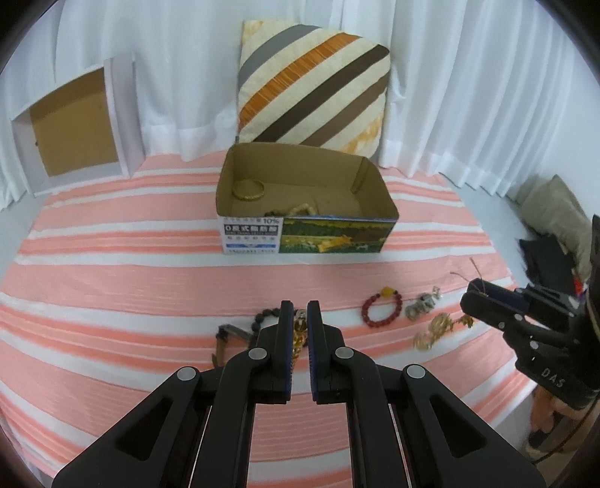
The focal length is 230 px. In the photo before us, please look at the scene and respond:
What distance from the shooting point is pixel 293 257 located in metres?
0.361

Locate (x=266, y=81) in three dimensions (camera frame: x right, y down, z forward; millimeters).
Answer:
(-70, -365, 408)

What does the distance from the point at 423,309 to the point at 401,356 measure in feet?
0.307

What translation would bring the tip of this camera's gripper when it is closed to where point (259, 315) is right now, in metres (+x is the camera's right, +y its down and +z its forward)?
(-0.048, 0.050, 0.149)

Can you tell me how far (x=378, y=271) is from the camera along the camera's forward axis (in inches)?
14.56

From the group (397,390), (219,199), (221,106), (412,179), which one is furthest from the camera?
(412,179)

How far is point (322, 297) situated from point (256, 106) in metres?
0.422

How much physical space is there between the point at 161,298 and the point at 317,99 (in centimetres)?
49.4

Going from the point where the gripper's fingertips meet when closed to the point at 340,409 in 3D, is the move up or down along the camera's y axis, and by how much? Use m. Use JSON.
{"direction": "down", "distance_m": 0.152}

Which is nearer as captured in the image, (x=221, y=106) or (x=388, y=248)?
(x=388, y=248)

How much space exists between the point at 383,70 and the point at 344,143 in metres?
0.245

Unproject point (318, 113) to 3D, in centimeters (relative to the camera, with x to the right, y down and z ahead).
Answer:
(4.8, -30.6, 46.3)

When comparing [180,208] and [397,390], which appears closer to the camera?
[397,390]

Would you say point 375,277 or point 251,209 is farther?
point 251,209

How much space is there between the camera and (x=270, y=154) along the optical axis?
42.5cm

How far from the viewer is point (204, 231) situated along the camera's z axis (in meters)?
0.370

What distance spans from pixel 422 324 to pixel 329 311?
6.11 inches

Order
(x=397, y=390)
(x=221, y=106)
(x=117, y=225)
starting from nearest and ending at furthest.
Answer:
(x=397, y=390), (x=117, y=225), (x=221, y=106)

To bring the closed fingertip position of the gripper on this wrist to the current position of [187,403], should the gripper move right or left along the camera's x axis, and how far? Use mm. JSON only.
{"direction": "left", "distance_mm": 33}

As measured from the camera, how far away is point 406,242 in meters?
0.432

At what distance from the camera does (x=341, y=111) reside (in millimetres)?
469

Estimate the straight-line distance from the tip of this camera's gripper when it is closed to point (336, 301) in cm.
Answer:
20.2

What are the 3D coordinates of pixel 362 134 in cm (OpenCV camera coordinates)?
(16.1, -28.4, 51.7)

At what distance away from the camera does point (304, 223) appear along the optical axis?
0.315 metres

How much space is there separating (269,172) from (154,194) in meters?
0.252

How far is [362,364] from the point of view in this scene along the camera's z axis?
0.070 meters

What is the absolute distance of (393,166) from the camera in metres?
0.648
